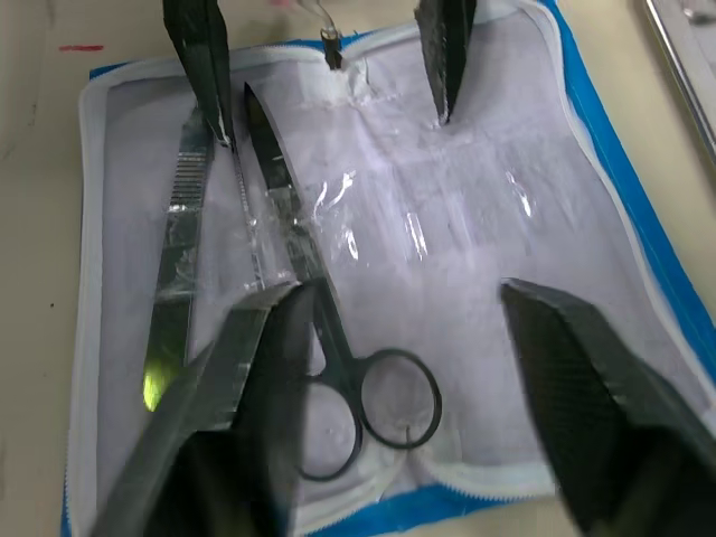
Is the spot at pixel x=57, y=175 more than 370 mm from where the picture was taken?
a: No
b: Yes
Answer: a: No
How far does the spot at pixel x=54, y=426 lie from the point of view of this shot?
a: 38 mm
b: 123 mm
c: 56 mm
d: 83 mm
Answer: b: 123 mm
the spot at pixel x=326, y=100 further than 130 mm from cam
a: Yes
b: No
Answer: a: Yes
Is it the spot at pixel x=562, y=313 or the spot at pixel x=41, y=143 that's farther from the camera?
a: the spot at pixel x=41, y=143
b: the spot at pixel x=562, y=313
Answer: a: the spot at pixel x=41, y=143
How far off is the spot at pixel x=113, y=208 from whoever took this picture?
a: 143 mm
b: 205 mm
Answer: a: 143 mm
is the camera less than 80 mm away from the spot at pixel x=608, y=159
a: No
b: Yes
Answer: a: No
